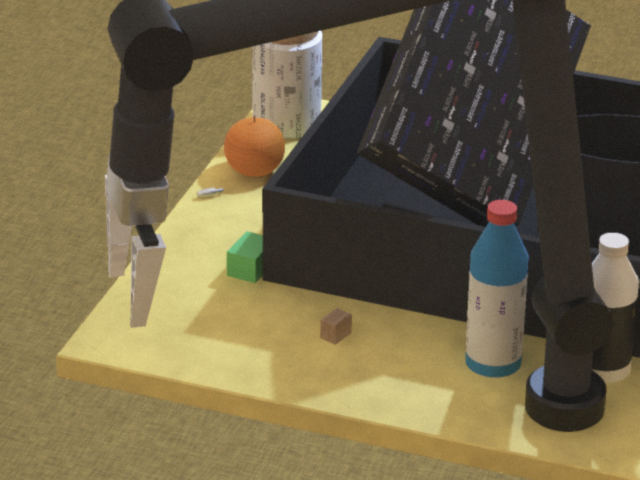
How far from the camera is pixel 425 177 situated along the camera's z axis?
2.62 meters

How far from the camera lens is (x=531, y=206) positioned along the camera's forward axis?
2.85m

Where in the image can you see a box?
[459, 107]

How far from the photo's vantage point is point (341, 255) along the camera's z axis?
2.66m

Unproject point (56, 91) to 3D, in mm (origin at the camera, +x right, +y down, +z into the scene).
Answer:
(-538, -303, 4903)

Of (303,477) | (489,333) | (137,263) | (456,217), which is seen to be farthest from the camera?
(303,477)

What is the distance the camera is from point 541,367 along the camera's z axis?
2.51 m

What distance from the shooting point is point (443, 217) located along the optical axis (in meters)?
2.83

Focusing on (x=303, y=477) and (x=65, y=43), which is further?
(x=65, y=43)

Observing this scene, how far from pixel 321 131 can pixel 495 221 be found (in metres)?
0.38

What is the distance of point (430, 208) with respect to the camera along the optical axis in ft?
9.34

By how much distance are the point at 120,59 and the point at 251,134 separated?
2.554 feet

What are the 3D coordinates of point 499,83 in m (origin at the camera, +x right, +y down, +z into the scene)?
(0.200, -0.174, 2.676)

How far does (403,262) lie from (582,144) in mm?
312

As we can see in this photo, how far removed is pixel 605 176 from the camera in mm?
2641

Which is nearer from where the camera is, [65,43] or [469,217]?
[469,217]

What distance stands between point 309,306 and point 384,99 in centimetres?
24.5

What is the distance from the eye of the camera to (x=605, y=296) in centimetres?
249.3
